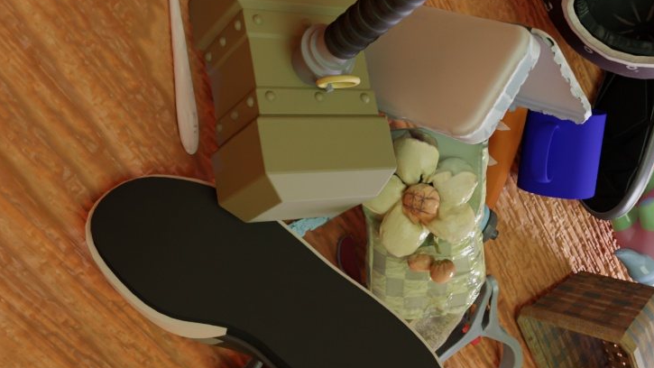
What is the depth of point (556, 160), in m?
0.78
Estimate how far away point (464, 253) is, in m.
0.62
